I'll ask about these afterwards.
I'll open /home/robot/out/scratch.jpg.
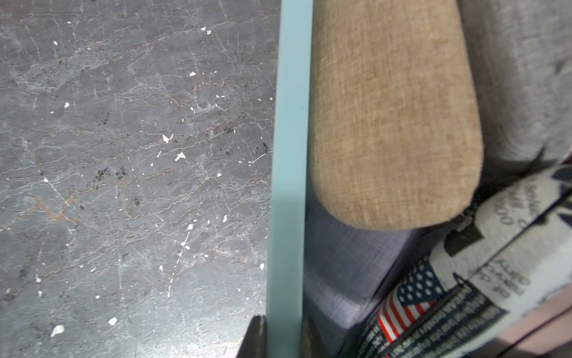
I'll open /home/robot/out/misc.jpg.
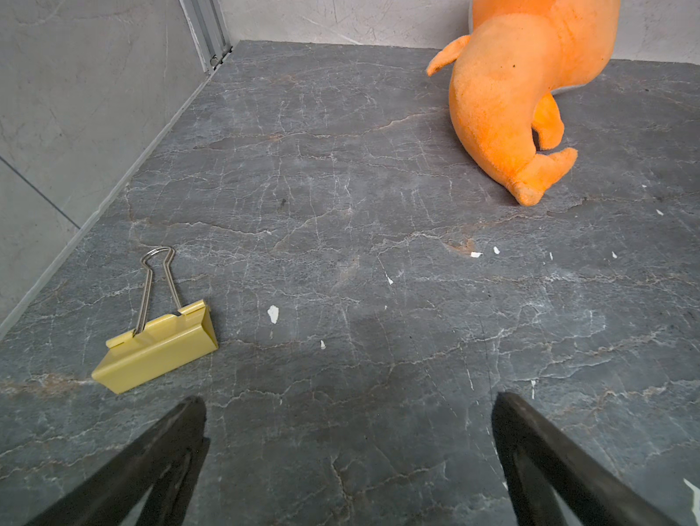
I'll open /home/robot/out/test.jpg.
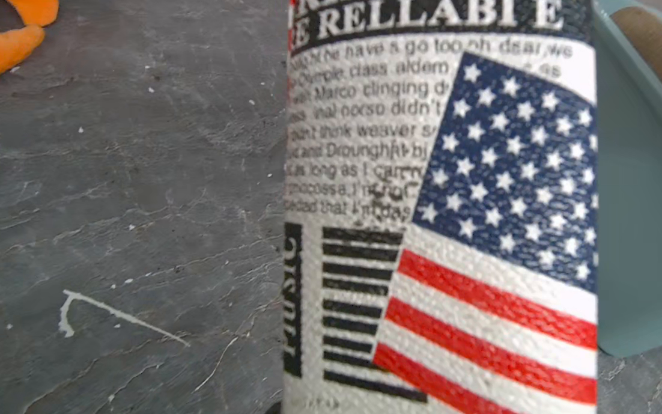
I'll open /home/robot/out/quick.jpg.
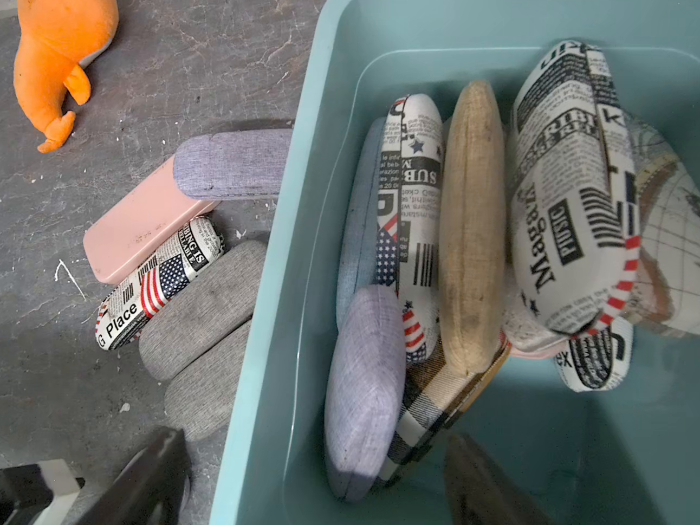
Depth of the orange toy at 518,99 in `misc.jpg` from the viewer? 202 mm
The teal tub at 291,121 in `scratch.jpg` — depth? 99 mm
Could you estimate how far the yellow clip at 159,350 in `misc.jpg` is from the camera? 147 mm
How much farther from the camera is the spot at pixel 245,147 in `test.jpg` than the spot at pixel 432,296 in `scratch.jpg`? 244 mm
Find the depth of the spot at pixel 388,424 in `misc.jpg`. 142 mm
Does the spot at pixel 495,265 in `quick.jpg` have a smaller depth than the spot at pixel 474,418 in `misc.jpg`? no
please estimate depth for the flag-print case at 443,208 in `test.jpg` 63 mm
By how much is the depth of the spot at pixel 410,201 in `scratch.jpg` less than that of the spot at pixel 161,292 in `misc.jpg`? 105 mm
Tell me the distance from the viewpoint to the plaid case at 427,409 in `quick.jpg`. 259 mm
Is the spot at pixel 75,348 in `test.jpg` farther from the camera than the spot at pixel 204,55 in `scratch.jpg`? no
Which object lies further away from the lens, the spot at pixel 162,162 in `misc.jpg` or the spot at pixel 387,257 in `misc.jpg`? the spot at pixel 162,162 in `misc.jpg`
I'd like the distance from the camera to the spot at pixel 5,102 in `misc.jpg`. 210 mm
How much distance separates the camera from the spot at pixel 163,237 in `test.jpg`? 290 mm
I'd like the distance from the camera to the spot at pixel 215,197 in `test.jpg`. 316 mm
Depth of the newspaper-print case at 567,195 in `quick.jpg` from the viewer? 160 mm
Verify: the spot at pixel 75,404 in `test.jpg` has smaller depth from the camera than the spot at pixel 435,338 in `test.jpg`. no
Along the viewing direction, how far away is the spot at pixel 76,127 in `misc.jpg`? 259 mm
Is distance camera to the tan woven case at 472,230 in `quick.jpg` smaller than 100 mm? no
